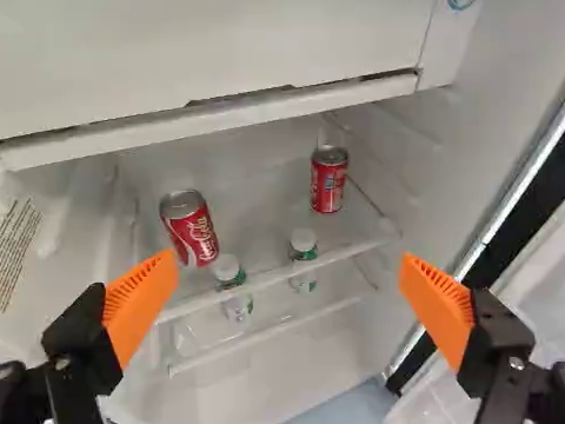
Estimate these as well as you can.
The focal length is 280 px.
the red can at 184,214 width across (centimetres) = 5.2
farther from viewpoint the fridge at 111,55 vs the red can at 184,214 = red can
